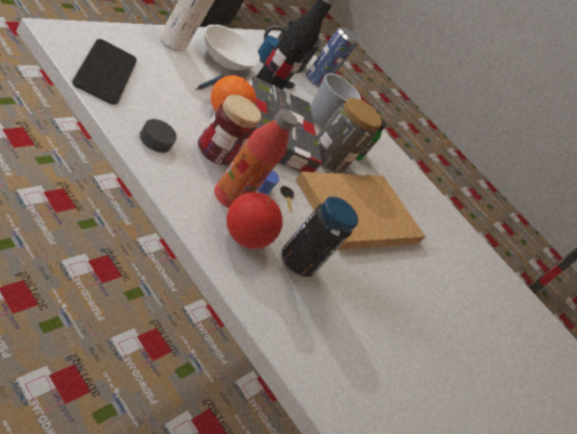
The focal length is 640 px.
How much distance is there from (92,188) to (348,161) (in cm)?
85.3

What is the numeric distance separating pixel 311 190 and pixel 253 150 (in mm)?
208

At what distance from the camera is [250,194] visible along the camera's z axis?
886mm

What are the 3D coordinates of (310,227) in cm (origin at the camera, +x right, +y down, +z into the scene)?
(3.0, 1.4, 88.8)

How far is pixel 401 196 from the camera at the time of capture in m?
1.266

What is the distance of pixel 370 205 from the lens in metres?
1.132

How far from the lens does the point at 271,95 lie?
1.172m

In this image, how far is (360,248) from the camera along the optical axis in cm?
106.5

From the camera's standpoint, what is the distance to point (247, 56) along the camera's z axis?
126.2 centimetres

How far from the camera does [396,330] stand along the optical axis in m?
0.974

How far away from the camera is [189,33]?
1136mm

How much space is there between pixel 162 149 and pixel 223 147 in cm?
9.4

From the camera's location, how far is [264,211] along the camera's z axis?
867 mm

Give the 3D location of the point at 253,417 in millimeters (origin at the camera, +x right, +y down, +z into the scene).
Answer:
(-83, 470, 1537)

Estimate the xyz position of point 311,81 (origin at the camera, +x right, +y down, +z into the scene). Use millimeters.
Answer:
(50, -297, 1379)

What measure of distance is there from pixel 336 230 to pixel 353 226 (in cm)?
2.4
